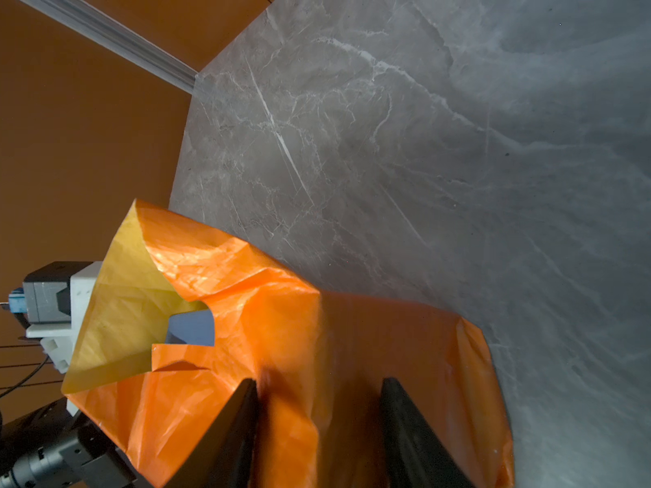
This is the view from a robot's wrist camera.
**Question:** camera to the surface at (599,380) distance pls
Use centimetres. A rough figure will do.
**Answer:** 13 cm.

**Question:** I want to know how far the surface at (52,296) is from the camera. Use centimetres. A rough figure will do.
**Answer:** 17 cm.

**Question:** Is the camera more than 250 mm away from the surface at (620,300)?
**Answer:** No.

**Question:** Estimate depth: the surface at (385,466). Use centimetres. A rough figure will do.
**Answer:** 8 cm.

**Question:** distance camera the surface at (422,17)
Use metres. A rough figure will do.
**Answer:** 0.23 m.

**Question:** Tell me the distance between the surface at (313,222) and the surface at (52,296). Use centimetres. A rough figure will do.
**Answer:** 20 cm.

